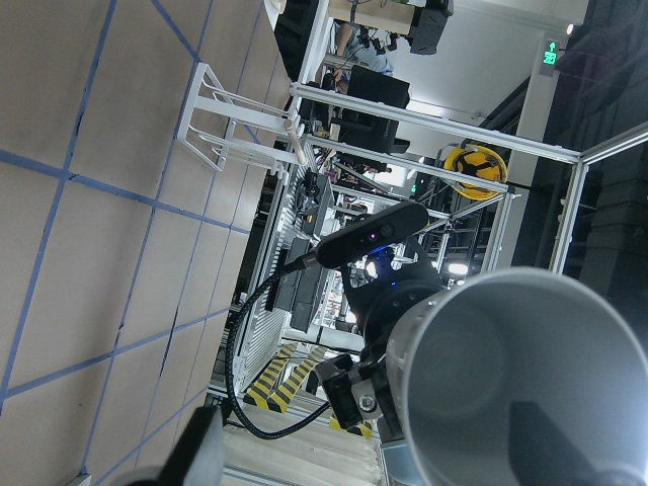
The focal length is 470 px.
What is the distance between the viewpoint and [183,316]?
101.1cm

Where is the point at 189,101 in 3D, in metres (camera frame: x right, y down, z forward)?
(-0.217, -0.227, 0.743)

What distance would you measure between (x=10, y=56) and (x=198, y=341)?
889mm

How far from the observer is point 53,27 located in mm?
422

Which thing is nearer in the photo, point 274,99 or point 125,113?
point 125,113

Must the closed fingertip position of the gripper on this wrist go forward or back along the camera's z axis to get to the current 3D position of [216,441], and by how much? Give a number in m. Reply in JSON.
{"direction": "back", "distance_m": 0.027}

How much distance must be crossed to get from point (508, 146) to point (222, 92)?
3.214 feet

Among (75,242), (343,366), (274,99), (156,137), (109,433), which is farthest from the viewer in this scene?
(274,99)

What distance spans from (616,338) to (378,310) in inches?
5.92

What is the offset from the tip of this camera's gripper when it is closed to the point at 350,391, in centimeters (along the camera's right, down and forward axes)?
(-0.1, 1.5, 7.2)

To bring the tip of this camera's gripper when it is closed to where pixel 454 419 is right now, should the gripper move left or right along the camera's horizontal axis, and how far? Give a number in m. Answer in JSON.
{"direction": "right", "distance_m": 0.051}

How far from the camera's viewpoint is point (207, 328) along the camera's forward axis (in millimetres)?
1222

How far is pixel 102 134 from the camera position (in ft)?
1.784

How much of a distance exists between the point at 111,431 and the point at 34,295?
39.6 cm

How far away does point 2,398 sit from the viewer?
488mm

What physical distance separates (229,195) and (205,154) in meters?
0.241

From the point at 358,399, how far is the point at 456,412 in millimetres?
51

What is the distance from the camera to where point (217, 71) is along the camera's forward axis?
0.834 metres

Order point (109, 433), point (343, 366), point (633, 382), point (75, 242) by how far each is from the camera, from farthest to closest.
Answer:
point (109, 433)
point (75, 242)
point (343, 366)
point (633, 382)

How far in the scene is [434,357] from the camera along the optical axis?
244 mm

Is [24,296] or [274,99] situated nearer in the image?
[24,296]

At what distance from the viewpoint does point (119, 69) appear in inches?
21.31

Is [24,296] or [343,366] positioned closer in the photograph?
[343,366]

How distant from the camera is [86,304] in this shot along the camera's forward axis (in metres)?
0.607

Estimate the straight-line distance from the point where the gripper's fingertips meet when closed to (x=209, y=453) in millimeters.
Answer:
56

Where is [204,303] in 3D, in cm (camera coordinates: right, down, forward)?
(-29.6, 14.1, 113.2)

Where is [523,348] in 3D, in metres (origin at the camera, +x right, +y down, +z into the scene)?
(0.091, 0.048, 0.216)
